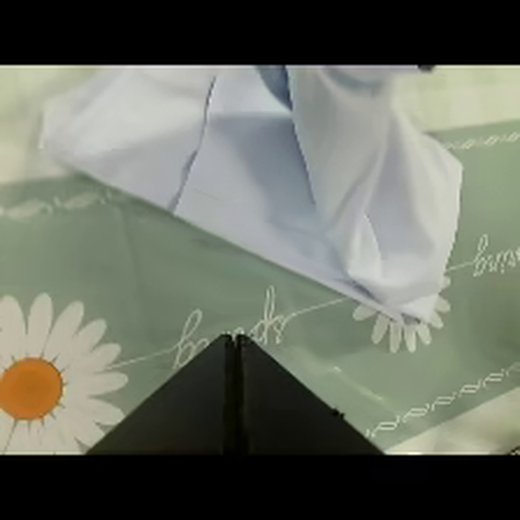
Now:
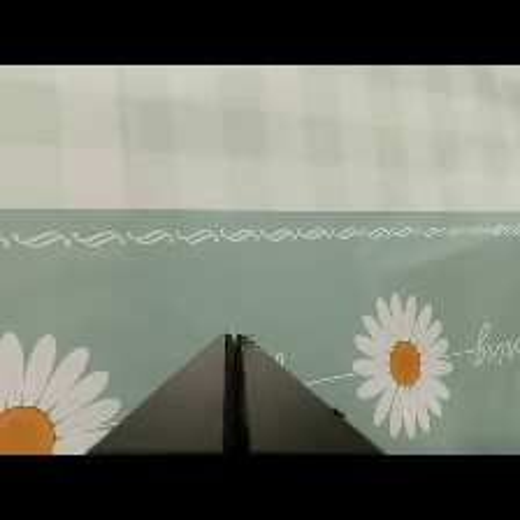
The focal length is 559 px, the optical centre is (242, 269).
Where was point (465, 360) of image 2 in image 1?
[465, 273]
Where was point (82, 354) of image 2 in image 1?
[78, 307]
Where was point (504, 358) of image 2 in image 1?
[507, 267]
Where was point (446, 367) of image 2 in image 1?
[444, 282]
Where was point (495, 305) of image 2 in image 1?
[493, 215]
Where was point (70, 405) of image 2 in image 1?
[73, 353]
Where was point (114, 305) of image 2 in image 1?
[102, 258]
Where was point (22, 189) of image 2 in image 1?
out of view
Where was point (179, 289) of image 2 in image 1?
[163, 236]
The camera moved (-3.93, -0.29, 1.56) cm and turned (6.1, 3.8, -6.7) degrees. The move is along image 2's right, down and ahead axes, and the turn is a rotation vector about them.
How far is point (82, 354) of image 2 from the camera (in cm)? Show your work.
In image 1: (78, 307)
Lens distortion: small
Without the rotation = (78, 307) rotated by (-6.1, -3.8, 6.7) degrees = (28, 346)
Parallax in x = 28 − 82 = -54 px
Pixels from centre = 28 − 242 = -214 px
Depth = (focal length × move right − pixels from centre × move ahead) / parallax = (559 × (-3.93) − (-214) × 1.56) / (-54) = (-2196.87 − (-333.84)) / (-54) = -1863.03 / (-54) = 34.5 cm
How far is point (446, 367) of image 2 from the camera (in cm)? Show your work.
In image 1: (444, 282)
Lens distortion: small
Without the rotation = (444, 282) rotated by (-6.1, -3.8, 6.7) degrees = (399, 362)
Parallax in x = 399 − 446 = -47 px
Pixels from centre = 399 − 242 = 157 px
Depth = (focal length × move right − pixels from centre × move ahead) / parallax = (559 × (-3.93) − 157 × 1.56) / (-47) = (-2196.87 − 244.92) / (-47) = -2441.79 / (-47) = 52.0 cm
